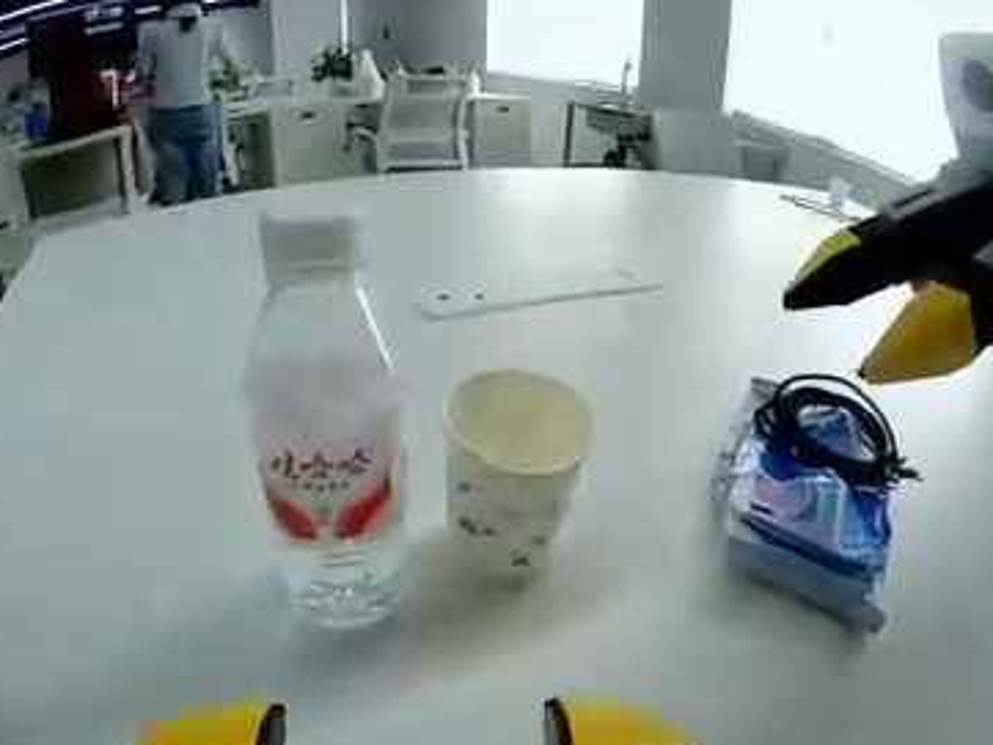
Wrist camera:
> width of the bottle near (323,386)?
Around 47 mm, I'd say.
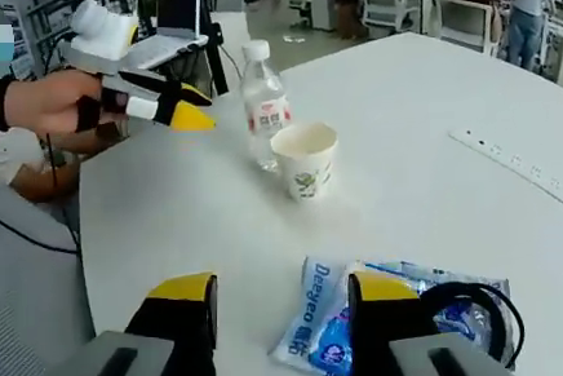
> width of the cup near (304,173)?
Around 58 mm, I'd say.
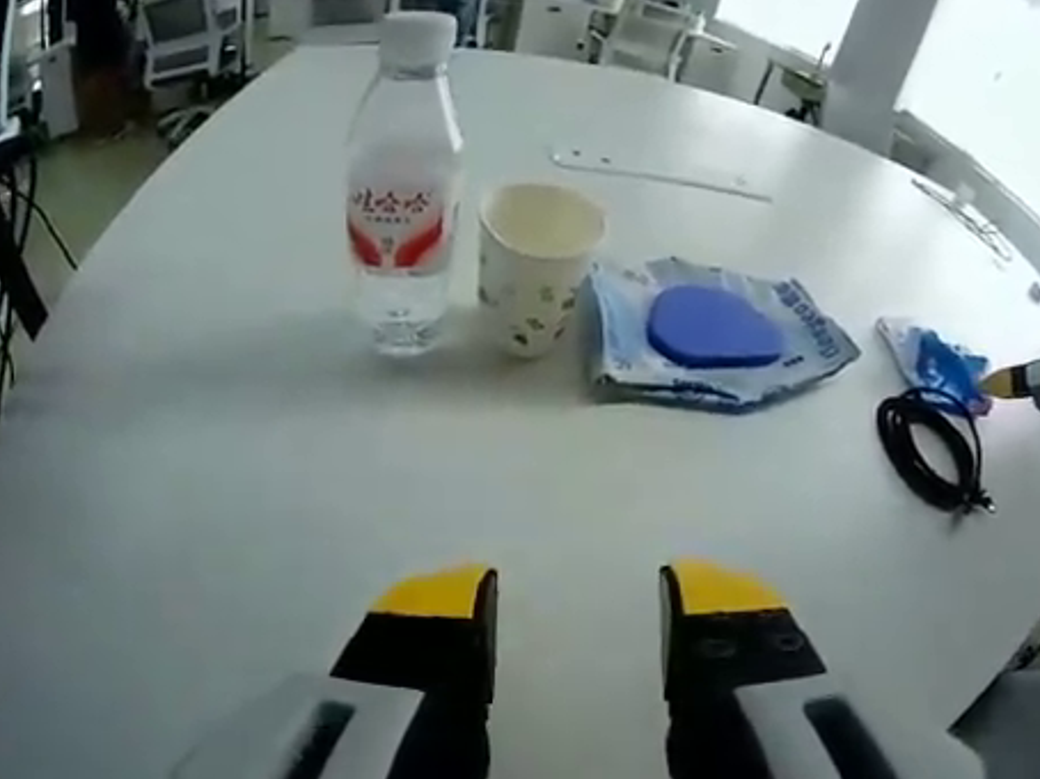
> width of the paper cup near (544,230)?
Around 53 mm, I'd say.
